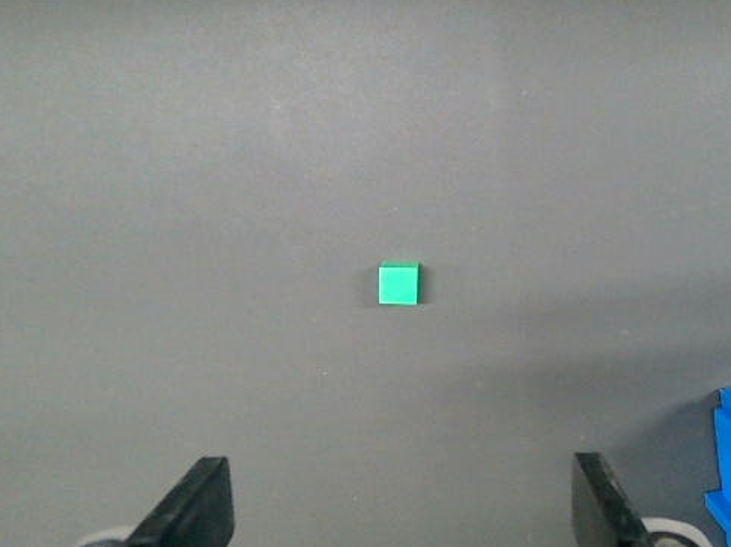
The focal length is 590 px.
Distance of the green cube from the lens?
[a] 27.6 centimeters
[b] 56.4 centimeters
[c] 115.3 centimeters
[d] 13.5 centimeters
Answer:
[b] 56.4 centimeters
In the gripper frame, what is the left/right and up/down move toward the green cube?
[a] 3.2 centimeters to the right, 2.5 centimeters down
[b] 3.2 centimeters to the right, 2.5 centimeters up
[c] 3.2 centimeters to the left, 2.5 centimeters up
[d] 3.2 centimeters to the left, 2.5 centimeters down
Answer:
[c] 3.2 centimeters to the left, 2.5 centimeters up
